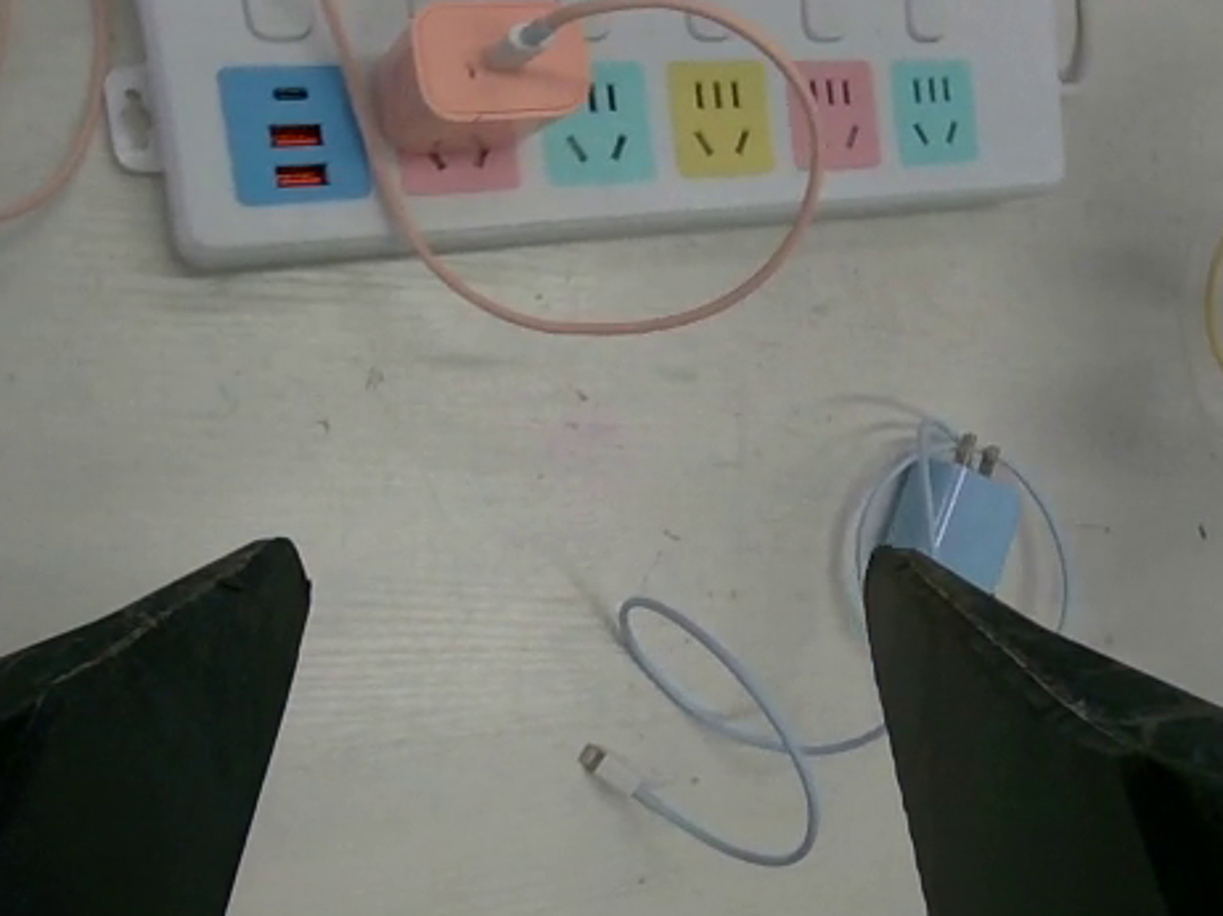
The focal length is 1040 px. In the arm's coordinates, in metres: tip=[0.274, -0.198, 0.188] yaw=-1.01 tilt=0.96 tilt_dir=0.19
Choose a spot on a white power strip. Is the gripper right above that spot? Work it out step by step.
White power strip: at (930, 59)
Where the gripper would land: (333, 499)
Gap right in the picture ≈ 0.188 m
Gap up in the picture ≈ 0.144 m
Picture right, in the arm's axes = (cos(yaw), sin(yaw)) = (cos(-1.01), sin(-1.01)) = (0.532, -0.847)
Picture up, in the arm's axes = (-sin(yaw), cos(yaw)) = (0.847, 0.532)
Move = gap right × picture right + gap up × picture up = 0.188 × (0.532, -0.847) + 0.144 × (0.847, 0.532) = (0.222, -0.083) m
Goal = tip + move = (0.274, -0.198) + (0.222, -0.083) = (0.496, -0.281) m
Distance to move = √(0.222² + (-0.083)²) = 0.237 m
Lined up (within 0.02 m)? 0.237 ≥ 0.02, so no
